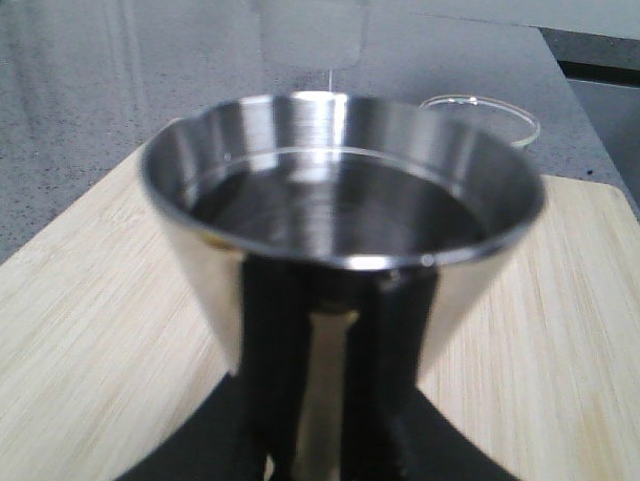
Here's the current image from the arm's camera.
Please tell me the depth of the point at (x=7, y=328) as seen from the camera. [centimetres] Reply in plain English.
About 19 centimetres from the camera.

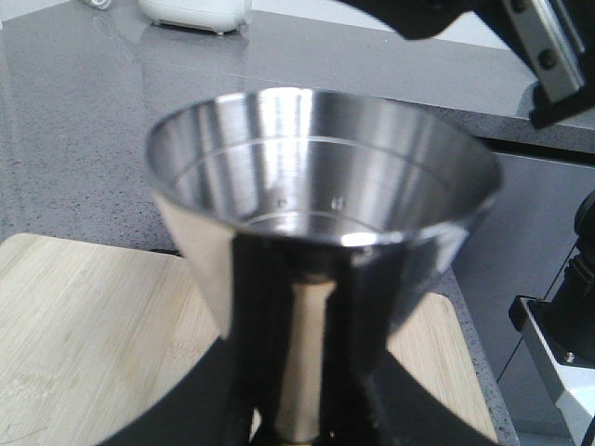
Please tell me the depth of the point at (x=383, y=372) as seen from the camera. [centimetres] Reply in plain English.
About 7 centimetres from the camera.

